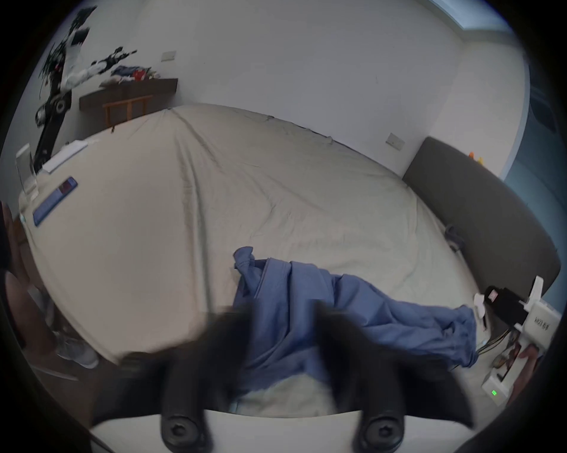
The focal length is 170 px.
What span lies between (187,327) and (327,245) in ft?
0.850

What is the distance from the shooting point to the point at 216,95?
1.060m

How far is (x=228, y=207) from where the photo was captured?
0.299m

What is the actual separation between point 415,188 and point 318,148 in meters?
0.957

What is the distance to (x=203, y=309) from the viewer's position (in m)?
0.167

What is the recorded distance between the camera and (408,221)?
0.550 m

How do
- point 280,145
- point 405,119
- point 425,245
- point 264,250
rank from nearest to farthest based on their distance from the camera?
point 264,250 → point 425,245 → point 280,145 → point 405,119

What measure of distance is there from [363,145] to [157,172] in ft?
4.749

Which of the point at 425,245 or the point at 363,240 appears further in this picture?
the point at 425,245

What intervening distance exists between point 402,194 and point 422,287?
710 mm

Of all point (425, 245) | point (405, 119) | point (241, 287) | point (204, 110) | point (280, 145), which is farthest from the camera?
point (405, 119)

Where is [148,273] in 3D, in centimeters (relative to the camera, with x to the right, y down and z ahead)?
(-17.6, 6.0, 16.8)

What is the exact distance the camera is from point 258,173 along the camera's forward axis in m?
0.418

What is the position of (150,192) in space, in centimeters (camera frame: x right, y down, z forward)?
(-26.0, -6.6, 26.1)

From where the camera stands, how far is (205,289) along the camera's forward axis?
18.5 centimetres

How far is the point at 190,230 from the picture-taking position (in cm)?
23.7

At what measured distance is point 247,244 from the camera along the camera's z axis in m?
0.255

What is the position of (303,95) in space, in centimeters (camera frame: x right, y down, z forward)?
(15.2, -99.8, 103.4)

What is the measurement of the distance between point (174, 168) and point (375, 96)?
144.4 cm

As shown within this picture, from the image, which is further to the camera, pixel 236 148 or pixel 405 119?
pixel 405 119

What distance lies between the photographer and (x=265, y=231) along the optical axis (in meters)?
0.286

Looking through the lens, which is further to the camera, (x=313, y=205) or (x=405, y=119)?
(x=405, y=119)

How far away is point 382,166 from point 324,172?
1.048m
